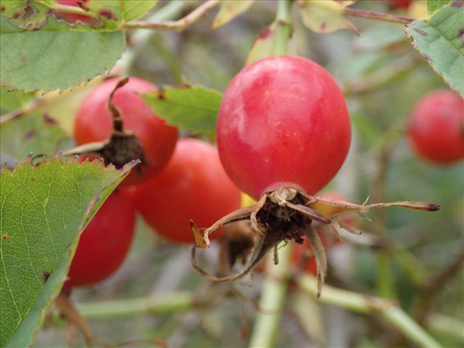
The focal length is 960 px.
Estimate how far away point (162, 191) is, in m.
0.133
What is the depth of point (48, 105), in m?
0.145
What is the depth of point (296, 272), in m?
0.177
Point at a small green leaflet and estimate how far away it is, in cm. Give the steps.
Position in the image: (187, 107)
Endpoints: (141, 97), (217, 112)
Span in pixels = sqrt((217 - 141)^2 + (112 - 97)^2) = 77 px
True span ≈ 1.0 cm
Distance from the camera = focal length * true span / span in pixels = 960 * 1.0 / 77 = 12.5 cm
